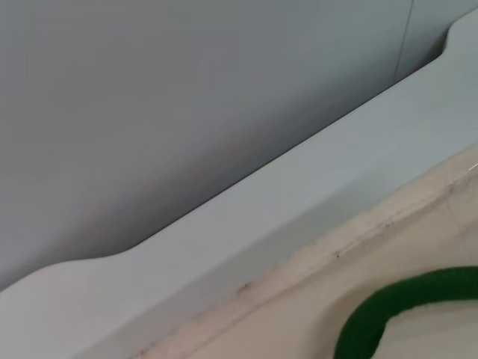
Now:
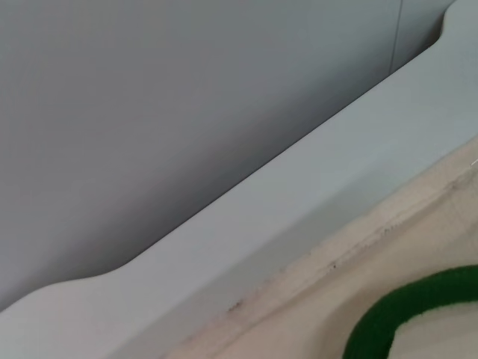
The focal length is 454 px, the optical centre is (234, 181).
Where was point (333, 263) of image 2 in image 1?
[336, 253]
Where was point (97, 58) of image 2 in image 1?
[124, 49]
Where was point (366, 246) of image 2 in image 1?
[368, 239]
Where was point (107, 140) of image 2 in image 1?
[125, 128]
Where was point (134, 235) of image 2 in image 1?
[141, 223]
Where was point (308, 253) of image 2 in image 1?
[314, 243]
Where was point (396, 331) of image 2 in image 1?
[386, 323]
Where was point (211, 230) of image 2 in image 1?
[217, 221]
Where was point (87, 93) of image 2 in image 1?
[112, 81]
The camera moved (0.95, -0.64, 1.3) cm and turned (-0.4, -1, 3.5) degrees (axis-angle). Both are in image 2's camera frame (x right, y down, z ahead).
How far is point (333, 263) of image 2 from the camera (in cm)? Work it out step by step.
Match in image 1: (336, 253)
Lens distortion: small
With the camera's turn undone = (336, 253) rotated by (0.4, 1, -3.5) degrees = (348, 243)
Disparity in y = 243 - 263 = -20 px
Pixels from centre = 243 - 181 = 62 px
Depth = (focal length * move down - pixels from centre * move ahead) / disparity = (454 * (-0.64) - 62 * 1.3) / (-20) = (-290.56 - 80.6) / (-20) = -371.16 / (-20) = 18.6 cm
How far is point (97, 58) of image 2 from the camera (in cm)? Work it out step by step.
Match in image 1: (124, 49)
Lens distortion: small
With the camera's turn undone = (124, 49) rotated by (0.4, 1, -3.5) degrees = (124, 53)
Disparity in x = 124 - 97 = 27 px
Pixels from centre = 124 - 234 = -110 px
Depth = (focal length * move right - pixels from centre * move ahead) / disparity = (454 * 0.95 - (-110) * 1.3) / 27 = (431.3 - (-143)) / 27 = 574.3 / 27 = 21.3 cm
